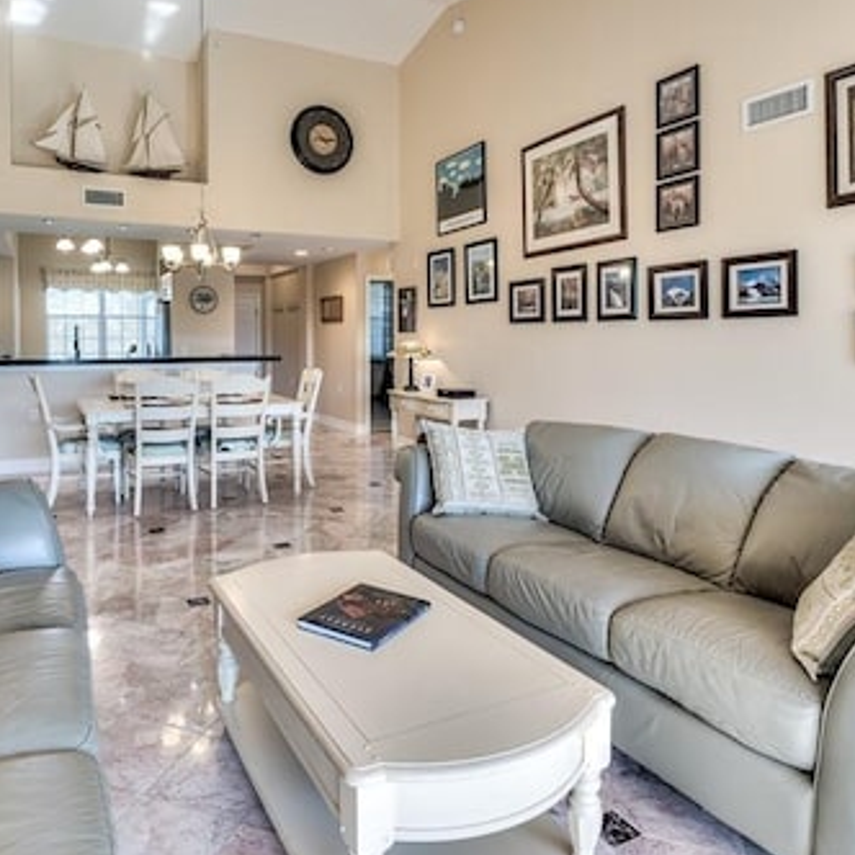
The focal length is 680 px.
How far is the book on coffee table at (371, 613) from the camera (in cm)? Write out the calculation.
Edge pixels: (296, 623), (430, 602)
Real span ~ 35.8 cm
Apparent span = sqrt((430 - 296)**2 + (623 - 602)**2) = 136 px
Distance from the camera = focal length * real span / apparent span = 680 * 35.8 / 136 = 179.0 cm
